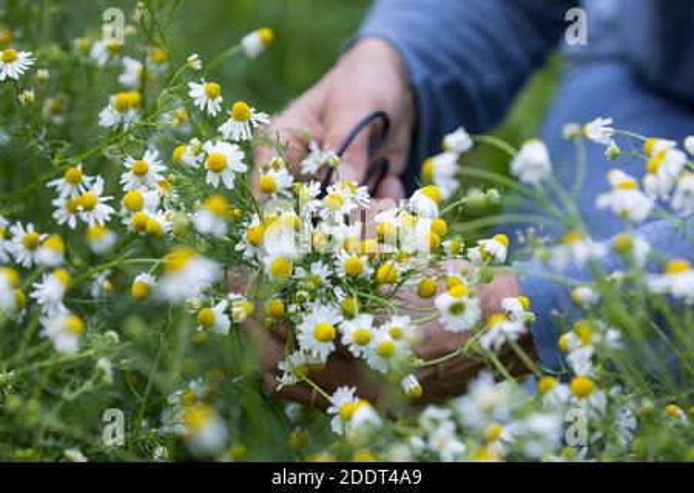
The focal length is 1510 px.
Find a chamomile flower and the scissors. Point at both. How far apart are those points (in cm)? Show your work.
Chamomile flower: at (185, 275), depth: about 55.9 cm
Scissors: at (373, 150), depth: about 78.8 cm
Gap across the image: about 9.6 cm
Depth gap = 78.8 - 55.9 = 22.9 cm
Distance = sqrt(gap across the image^2 + depth gap^2) = sqrt(9.6^2 + 22.9^2) = 24.8 cm
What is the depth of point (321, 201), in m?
0.605
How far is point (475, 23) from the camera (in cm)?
93.3
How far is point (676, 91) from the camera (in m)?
0.933
